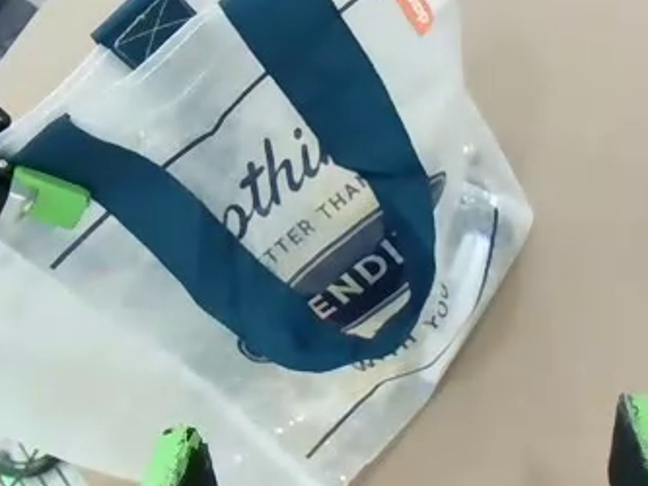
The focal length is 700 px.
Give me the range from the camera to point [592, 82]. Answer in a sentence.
Point [592, 82] is at a depth of 18.6 inches.

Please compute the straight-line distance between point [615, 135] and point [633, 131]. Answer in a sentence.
As the crow flies, point [615, 135] to point [633, 131] is 0.5 inches.

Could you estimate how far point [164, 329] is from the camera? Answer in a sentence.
Along the camera's viewing axis, point [164, 329] is 14.0 inches out.

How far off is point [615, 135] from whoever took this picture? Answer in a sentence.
The z-distance from the camera to point [615, 135] is 17.8 inches.

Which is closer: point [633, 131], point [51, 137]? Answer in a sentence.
Point [633, 131] and point [51, 137] differ in depth, and the closer of them is point [51, 137].

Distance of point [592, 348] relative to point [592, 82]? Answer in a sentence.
distance from point [592, 82] to point [592, 348] is roughly 7.6 inches

